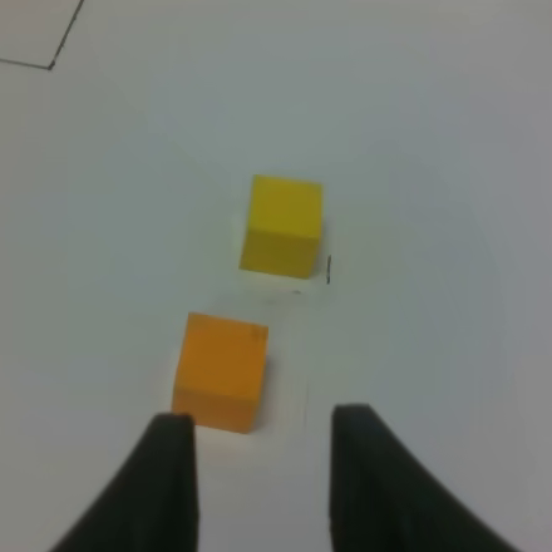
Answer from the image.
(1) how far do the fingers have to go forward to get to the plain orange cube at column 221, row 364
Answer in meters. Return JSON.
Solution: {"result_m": 0.209}
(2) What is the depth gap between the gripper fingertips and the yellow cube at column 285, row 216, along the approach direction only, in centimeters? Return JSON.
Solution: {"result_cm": 29.0}
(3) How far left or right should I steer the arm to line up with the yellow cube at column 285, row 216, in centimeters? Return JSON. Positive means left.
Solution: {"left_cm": -3.6}
